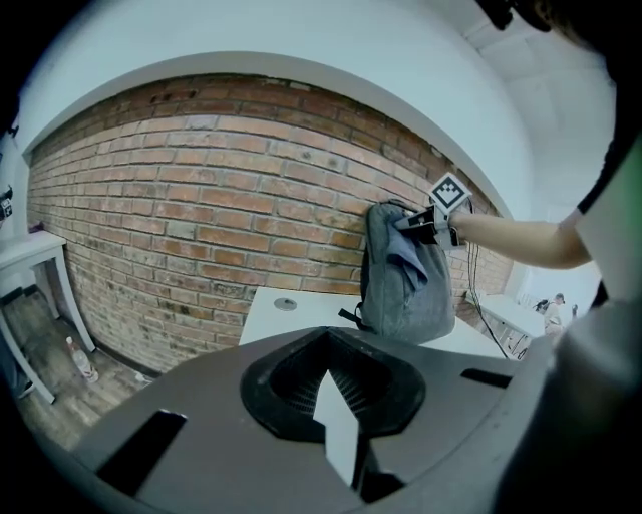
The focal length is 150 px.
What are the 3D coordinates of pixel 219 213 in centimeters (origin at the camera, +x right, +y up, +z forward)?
(-31.6, 12.6, 39.4)

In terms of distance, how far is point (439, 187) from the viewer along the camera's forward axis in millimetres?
254

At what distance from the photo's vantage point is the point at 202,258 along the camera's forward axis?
41.1 centimetres

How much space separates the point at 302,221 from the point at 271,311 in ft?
0.918

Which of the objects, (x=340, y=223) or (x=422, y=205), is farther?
(x=422, y=205)

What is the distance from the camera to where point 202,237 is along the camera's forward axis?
0.396m

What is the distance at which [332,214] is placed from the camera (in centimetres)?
47.8

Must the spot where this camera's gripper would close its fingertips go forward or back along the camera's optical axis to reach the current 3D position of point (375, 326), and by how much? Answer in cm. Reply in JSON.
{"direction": "forward", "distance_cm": 19.5}

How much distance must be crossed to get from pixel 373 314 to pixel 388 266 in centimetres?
11.4

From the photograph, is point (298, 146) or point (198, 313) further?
point (198, 313)

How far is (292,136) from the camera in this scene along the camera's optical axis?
15.21 inches

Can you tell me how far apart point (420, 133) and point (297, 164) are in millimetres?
475

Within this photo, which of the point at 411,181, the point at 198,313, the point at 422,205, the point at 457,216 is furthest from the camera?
the point at 422,205

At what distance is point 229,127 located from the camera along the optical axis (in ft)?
1.092

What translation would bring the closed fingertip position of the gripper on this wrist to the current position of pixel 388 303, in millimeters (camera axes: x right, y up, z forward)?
(130, -51, 191)

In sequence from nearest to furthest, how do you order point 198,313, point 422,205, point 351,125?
point 351,125 < point 198,313 < point 422,205

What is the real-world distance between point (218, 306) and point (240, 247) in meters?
0.241

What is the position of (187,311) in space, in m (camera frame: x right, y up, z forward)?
(-0.516, -0.214, 0.435)

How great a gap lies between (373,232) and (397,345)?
1.118 feet

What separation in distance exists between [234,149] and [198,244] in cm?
31.4

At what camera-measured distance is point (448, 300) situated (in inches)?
12.63

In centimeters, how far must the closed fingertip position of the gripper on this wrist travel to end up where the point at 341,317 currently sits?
33.1

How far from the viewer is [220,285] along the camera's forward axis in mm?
446

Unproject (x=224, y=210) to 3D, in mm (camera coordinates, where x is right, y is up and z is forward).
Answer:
(-299, 135, 396)

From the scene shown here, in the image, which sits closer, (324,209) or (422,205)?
(324,209)

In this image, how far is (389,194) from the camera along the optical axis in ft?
1.668

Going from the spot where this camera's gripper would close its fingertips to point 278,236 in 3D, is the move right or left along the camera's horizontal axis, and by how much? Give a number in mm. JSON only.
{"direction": "left", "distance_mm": 150}
